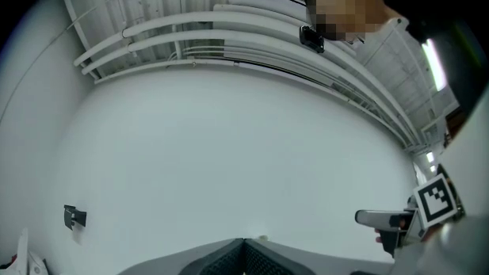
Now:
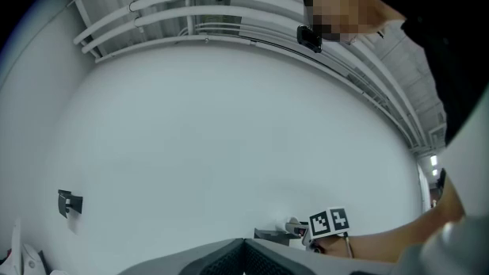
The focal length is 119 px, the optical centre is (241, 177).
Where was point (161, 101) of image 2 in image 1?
[151, 127]
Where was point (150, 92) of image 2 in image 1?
[142, 118]
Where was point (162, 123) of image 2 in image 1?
[152, 148]
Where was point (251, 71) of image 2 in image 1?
[233, 94]
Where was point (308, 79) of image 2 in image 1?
[290, 95]
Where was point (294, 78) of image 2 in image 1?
[275, 95]
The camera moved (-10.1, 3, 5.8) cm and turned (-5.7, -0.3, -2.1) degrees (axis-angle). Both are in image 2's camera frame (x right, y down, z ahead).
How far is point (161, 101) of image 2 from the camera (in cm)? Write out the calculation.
Match in image 1: (151, 127)
Lens distortion: too large to triangulate
Depth ≈ 53.4 cm
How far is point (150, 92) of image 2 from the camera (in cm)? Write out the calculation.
Match in image 1: (142, 118)
Lens distortion: too large to triangulate
Depth ≈ 53.9 cm
